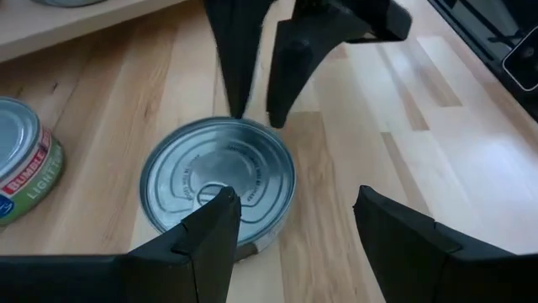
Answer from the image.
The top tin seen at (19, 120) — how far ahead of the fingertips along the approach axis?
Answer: Around 7.1 cm to go.
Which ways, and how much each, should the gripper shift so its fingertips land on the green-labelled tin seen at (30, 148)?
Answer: You'd move 15.5 cm left, 0.3 cm up and 5.6 cm forward.
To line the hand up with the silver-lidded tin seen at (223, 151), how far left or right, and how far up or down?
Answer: Roughly 3.8 cm left and 0.3 cm up.
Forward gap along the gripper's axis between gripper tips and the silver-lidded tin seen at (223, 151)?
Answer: 5.2 cm.
